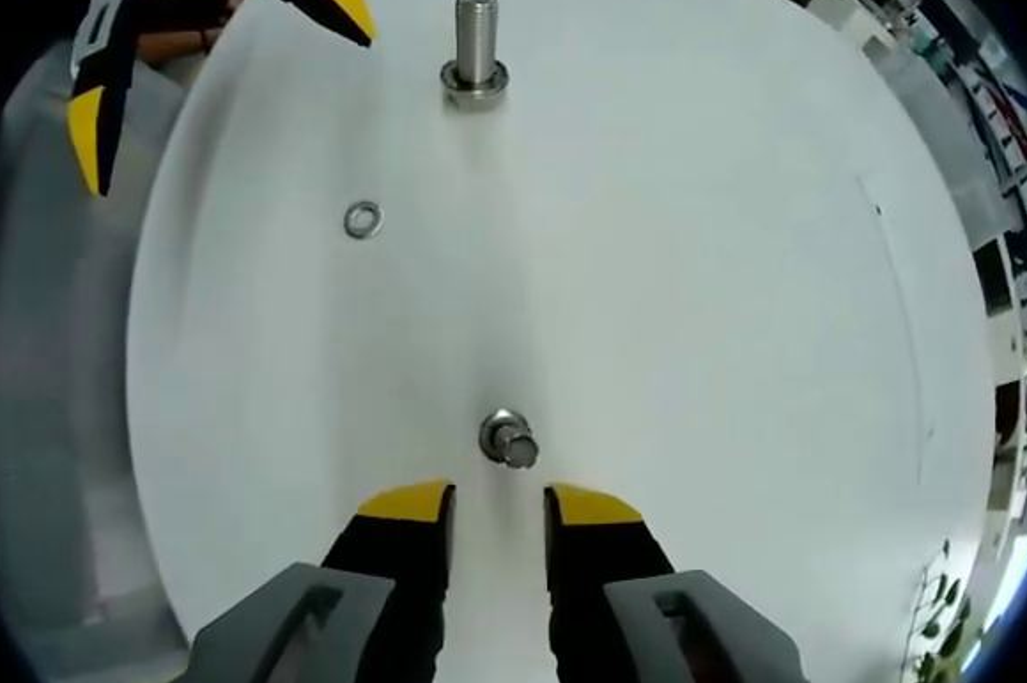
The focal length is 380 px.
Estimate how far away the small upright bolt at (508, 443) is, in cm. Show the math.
Actual size ≈ 2.2 cm
Opposite edges: (508, 411), (508, 466)
Apparent size = 466 - 411 = 55 px
Depth = focal length · actual size / apparent size = 380 · 2.2 / 55 = 15.2 cm
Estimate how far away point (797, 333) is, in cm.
15.6
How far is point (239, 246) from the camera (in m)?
0.162
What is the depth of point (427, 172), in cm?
17.1
